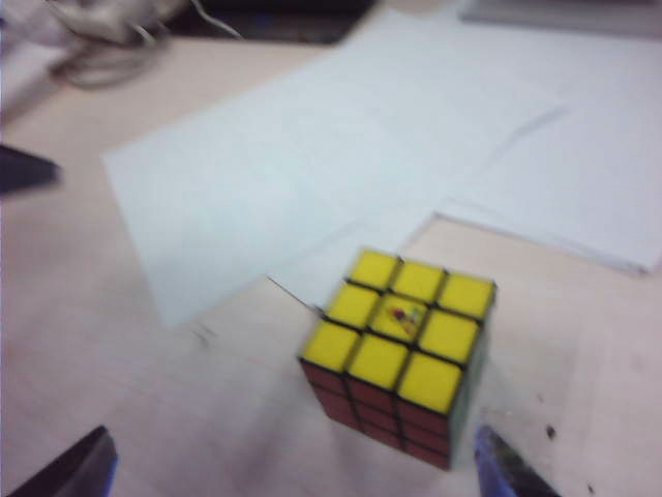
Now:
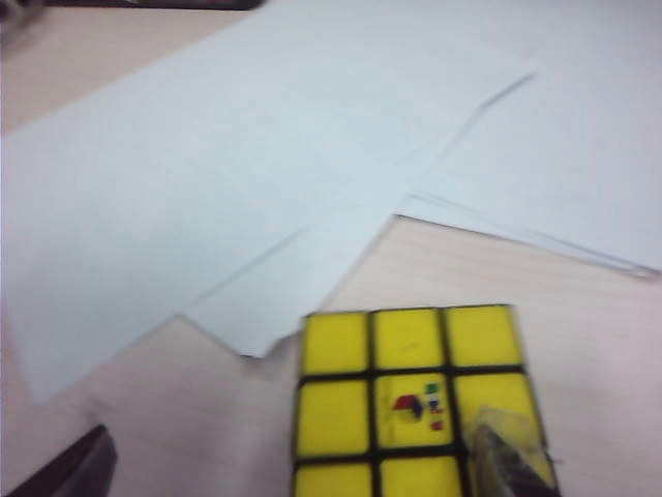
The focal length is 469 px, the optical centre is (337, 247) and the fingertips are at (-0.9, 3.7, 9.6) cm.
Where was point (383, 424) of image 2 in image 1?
[378, 317]
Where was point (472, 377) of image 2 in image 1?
[444, 314]
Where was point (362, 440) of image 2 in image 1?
[362, 321]
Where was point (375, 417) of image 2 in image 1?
[375, 313]
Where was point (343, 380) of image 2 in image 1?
[367, 289]
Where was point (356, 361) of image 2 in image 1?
[380, 282]
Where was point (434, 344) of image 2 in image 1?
[432, 289]
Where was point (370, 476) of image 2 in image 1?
[356, 340]
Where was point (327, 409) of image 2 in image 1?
[351, 300]
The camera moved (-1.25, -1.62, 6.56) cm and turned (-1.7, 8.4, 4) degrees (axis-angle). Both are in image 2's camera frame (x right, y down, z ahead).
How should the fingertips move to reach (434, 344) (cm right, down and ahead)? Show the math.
In image 1: (432, 289)
Lens distortion: small
Corrected for the turn = (432, 289) rotated by (1.7, -8.4, -4) degrees = (364, 270)
Shift in y = 270 - 344 = -74 px
Pixels from centre = 270 - 247 = 23 px
Depth = (focal length * move down - pixels from centre * move ahead) / shift = (469 * (-1.62) - 23 * 6.56) / (-74) = (-759.78 - 150.88) / (-74) = -910.66 / (-74) = 12.3 cm
Right of the camera = (x - centre x) * depth / focal length = (434 - 337) * 12.3 / 469 = 2.5 cm
Down from the camera = (y - centre y) * depth / focal length = (344 - 247) * 12.3 / 469 = 2.5 cm
Offset = (right, down, depth) - fingertips = (2.5, 2.5, 12.3) - (-0.9, 3.7, 9.6) = (3.4, -1.2, 2.7) cm
Is that point where the fingertips would close? no
